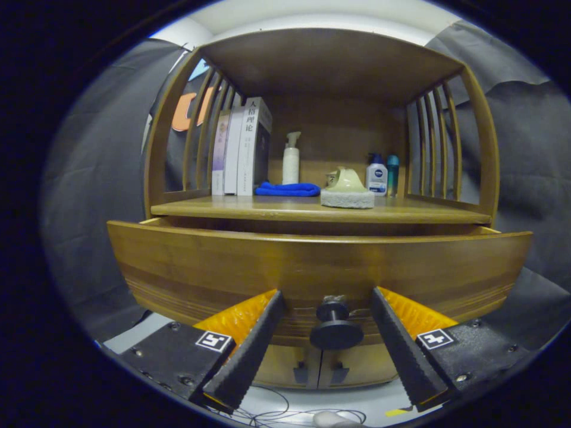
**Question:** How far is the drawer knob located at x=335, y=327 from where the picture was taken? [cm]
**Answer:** About 10 cm from the camera.

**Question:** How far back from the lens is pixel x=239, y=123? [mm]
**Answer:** It's 385 mm away.

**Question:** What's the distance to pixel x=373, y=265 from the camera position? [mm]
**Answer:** Roughly 135 mm from the viewpoint.

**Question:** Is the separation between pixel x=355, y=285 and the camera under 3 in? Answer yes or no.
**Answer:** no

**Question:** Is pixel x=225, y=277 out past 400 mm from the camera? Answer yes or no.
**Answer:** no

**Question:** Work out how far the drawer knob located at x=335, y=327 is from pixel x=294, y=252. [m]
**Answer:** 0.07 m

